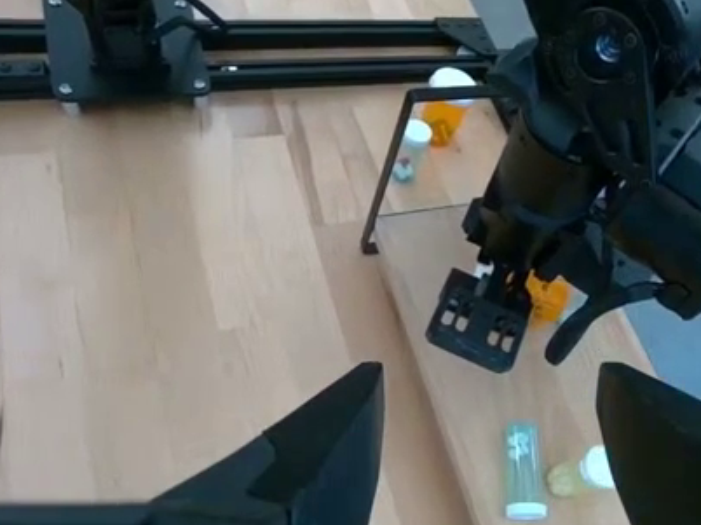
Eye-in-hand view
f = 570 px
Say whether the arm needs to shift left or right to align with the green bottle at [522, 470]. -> right
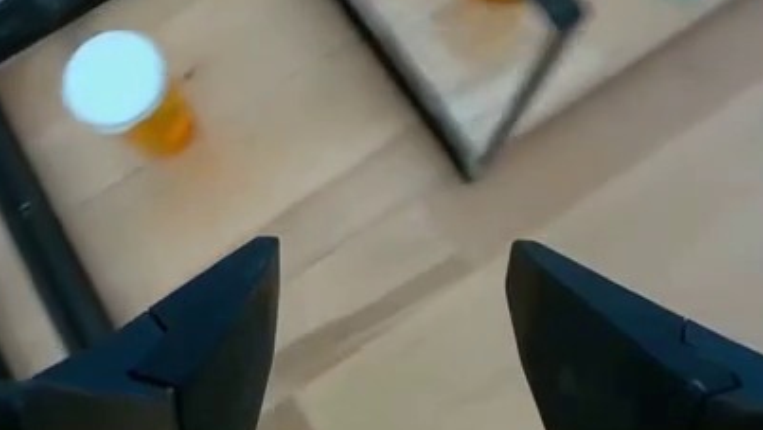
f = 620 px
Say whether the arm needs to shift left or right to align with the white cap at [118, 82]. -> left
